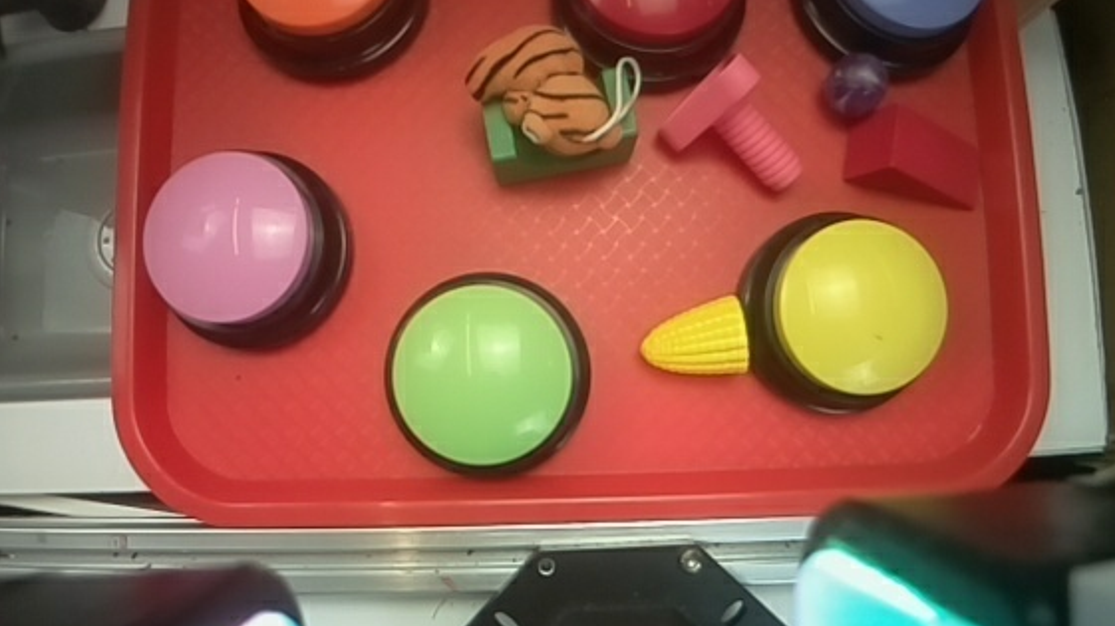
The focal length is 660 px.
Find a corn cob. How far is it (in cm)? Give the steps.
Pixel: (700, 340)
Endpoints: (648, 334), (746, 334)
Apparent size = 746 − 648 = 98 px
Physical size ≈ 4.0 cm
Depth = focal length × physical size / apparent size = 660 × 4.0 / 98 = 26.9 cm
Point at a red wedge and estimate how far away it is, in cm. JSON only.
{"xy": [913, 157], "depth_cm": 28.1}
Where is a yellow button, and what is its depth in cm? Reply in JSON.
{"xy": [859, 307], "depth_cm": 25.7}
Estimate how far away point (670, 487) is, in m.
0.28
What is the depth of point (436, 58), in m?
0.29
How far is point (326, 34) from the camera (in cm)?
26.8
